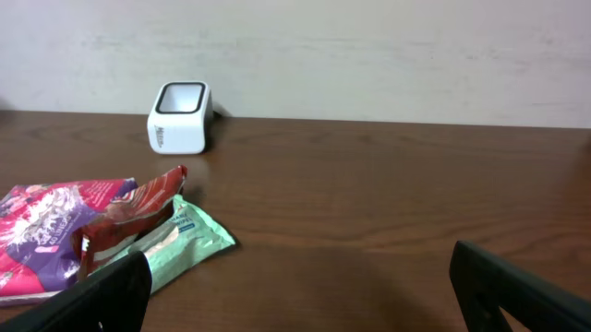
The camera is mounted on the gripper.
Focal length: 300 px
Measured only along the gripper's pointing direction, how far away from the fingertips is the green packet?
5.9 inches
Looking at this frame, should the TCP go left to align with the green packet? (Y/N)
Y
